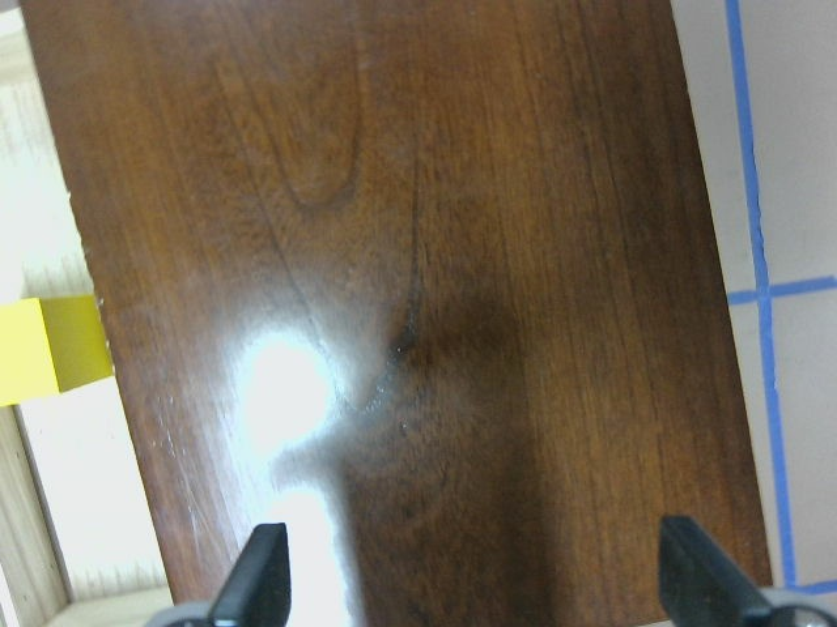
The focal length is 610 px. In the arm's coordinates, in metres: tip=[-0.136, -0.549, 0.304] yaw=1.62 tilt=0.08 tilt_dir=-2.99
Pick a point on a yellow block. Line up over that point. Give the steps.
Yellow block: at (54, 349)
Going straight down, the gripper lands at: (455, 442)
Error right in the image ≈ -0.198 m
Error up in the image ≈ 0.041 m
Image right, in the arm's axes = (cos(yaw), sin(yaw)) = (cos(1.62), sin(1.62)) = (-0.049, 0.999)
Image up, in the arm's axes = (-sin(yaw), cos(yaw)) = (-0.999, -0.049)
Move = error right * image right + error up * image up = -0.198 * (-0.049, 0.999) + 0.041 * (-0.999, -0.049) = (-0.031, -0.200) m
Target = tip + move = (-0.136, -0.549) + (-0.031, -0.200) = (-0.167, -0.749) m
Length of the move = sqrt((-0.031)^2 + (-0.200)^2) = 0.202 m
Lined up to begin with (within 0.02 m)? 0.202 >= 0.02, so no
